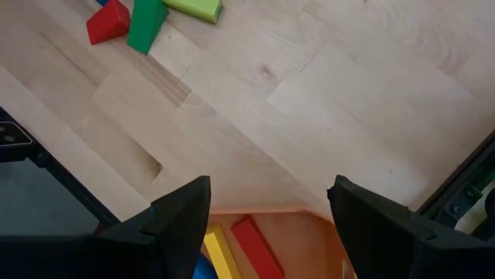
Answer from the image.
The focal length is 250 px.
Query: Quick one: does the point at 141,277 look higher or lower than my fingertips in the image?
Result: lower
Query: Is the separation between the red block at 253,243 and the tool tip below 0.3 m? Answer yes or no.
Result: yes
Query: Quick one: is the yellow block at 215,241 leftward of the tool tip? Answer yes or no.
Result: yes
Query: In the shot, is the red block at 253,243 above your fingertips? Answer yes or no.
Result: no
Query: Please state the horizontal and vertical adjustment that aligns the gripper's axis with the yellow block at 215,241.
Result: left: 1.9 in and down: 5.5 in
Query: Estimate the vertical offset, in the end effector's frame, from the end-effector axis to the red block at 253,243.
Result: down: 5.8 in
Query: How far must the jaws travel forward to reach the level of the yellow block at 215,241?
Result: 4.7 in
